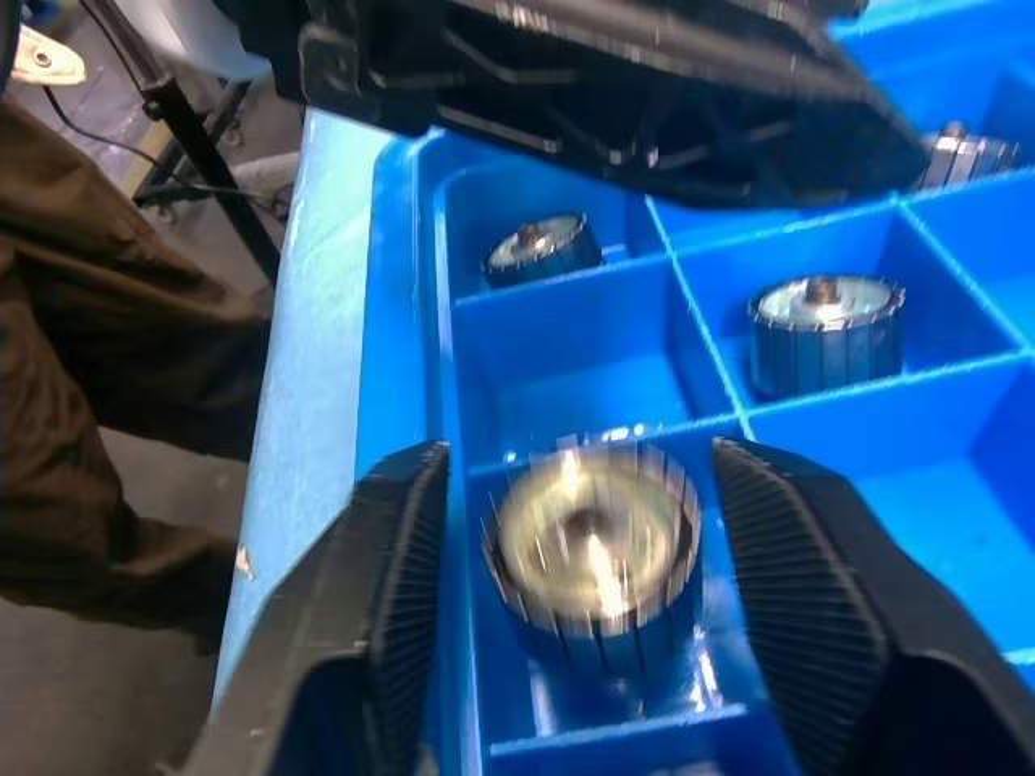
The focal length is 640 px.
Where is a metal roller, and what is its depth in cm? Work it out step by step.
Location: (594, 537)
Edges: (591, 451), (595, 677)
Size in the image = sqrt((595 - 591)^2 + (677 - 451)^2) = 226 px
Physical size: about 3.9 cm
Distance from the camera = focal length * physical size / size in the image = 640 * 3.9 / 226 = 11.0 cm
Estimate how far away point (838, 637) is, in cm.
6.5
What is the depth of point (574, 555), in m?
0.11
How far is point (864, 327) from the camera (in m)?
0.14
